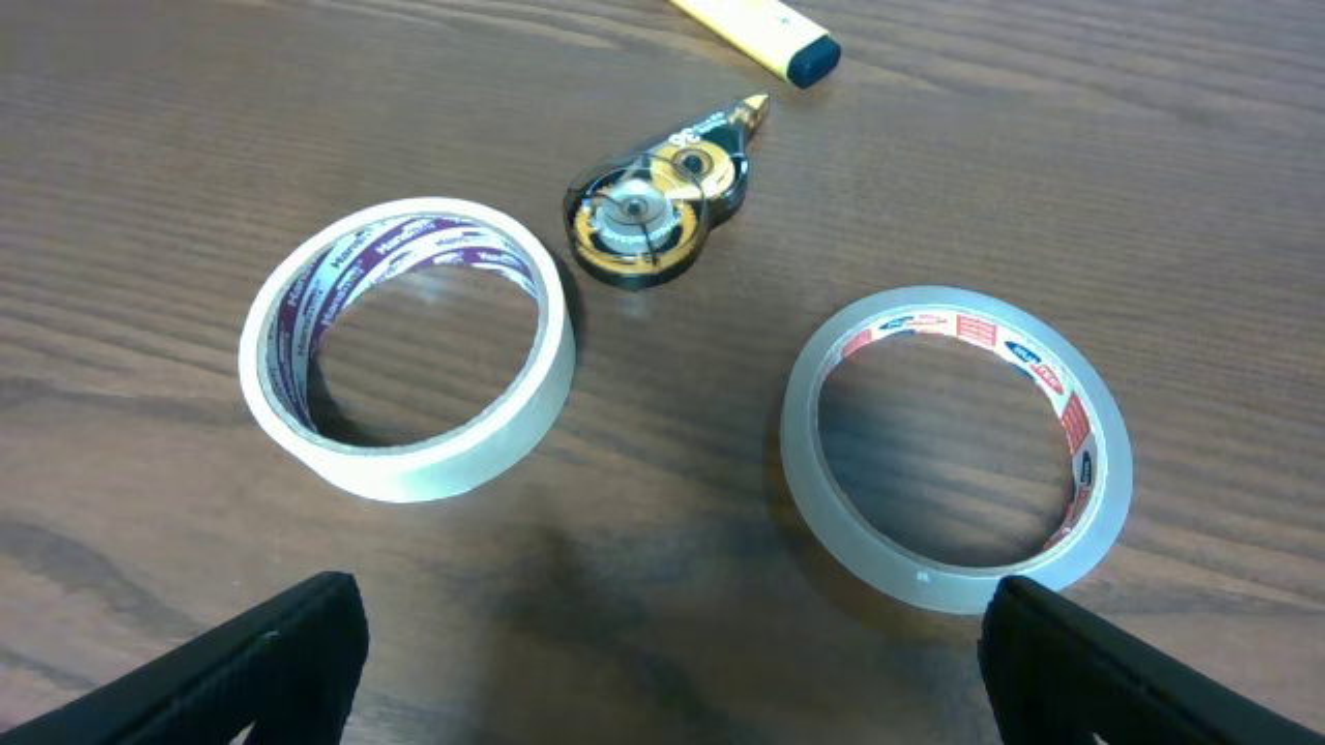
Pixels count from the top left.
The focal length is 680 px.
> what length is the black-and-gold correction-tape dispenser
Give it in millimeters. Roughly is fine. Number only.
67
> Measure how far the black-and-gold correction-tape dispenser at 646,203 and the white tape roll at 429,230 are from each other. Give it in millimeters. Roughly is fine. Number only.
70
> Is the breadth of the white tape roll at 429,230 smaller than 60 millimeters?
no
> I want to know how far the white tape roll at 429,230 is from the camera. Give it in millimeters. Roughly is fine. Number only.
213
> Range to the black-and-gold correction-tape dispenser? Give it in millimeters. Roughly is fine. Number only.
221
